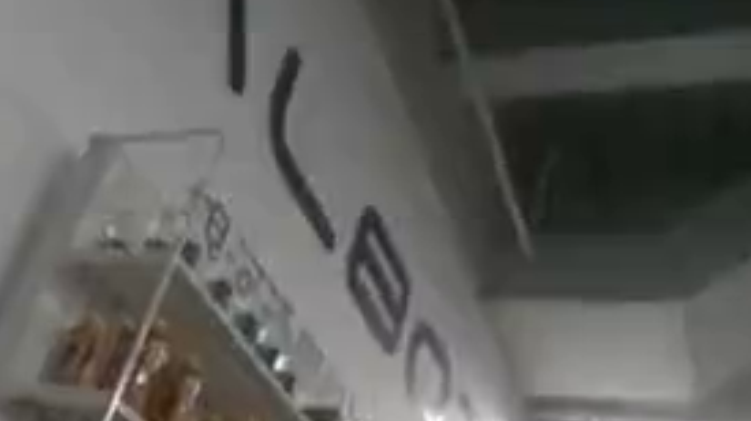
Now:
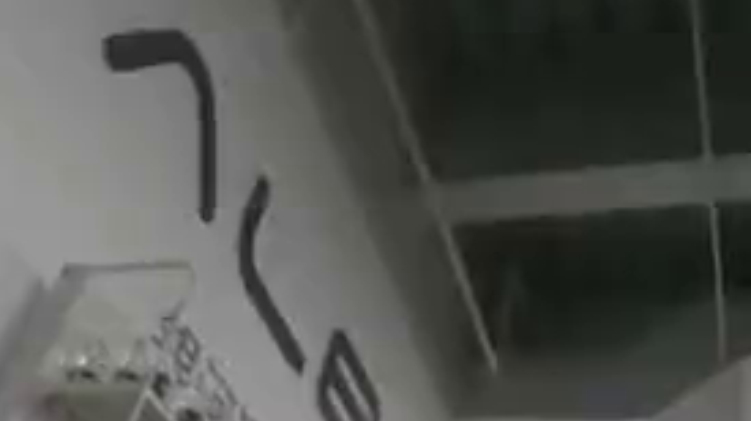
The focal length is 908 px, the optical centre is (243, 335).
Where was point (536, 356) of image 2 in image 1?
[571, 237]
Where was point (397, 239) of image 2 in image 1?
[432, 115]
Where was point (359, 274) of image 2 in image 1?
[392, 151]
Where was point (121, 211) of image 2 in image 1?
[150, 81]
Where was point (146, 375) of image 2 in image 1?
[175, 243]
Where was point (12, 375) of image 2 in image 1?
[42, 245]
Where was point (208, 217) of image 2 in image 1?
[238, 88]
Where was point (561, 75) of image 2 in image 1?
out of view
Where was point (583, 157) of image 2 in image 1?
[629, 27]
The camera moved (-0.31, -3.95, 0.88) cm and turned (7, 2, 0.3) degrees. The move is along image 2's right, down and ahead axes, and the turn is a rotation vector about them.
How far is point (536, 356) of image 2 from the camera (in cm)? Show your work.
In image 1: (571, 237)
Lens distortion: small
With the camera's turn undone = (571, 237) rotated by (-7, -2, -0.3) degrees = (534, 347)
Disparity in y = 347 - 356 = -9 px, too small to triangulate
Depth ~ 470.1 cm
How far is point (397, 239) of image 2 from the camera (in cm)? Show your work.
In image 1: (432, 115)
Lens distortion: small
With the camera's turn undone = (432, 115) rotated by (-7, -2, -0.3) degrees = (395, 230)
Disparity in y = 230 - 239 = -9 px, too small to triangulate
Depth ~ 398.9 cm
